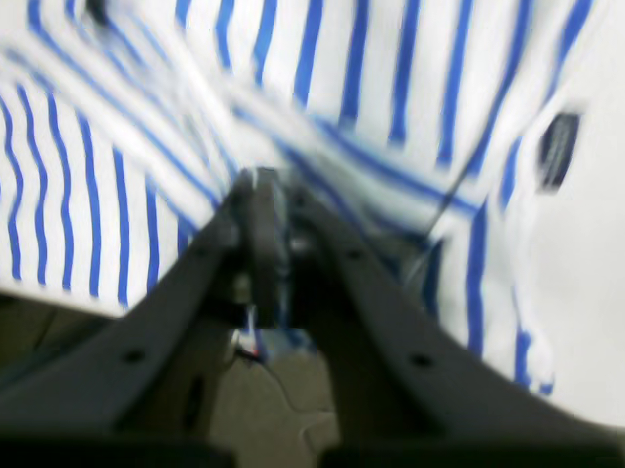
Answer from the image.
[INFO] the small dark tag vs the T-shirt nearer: The small dark tag
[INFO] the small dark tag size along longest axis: 30mm
